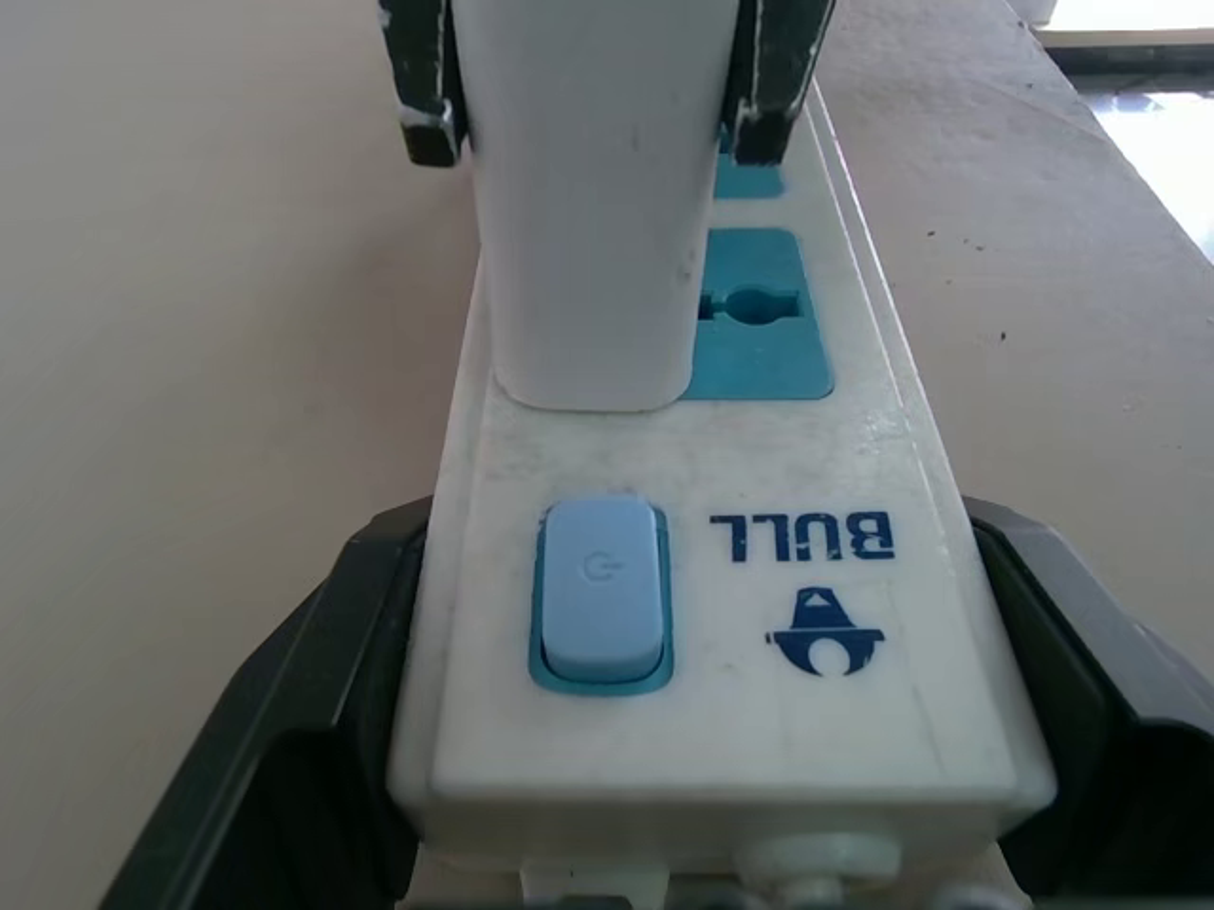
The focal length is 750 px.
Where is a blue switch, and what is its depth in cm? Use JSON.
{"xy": [600, 617], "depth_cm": 6.9}
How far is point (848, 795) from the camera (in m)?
0.062
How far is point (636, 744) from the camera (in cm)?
6.4
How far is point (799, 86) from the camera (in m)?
0.063
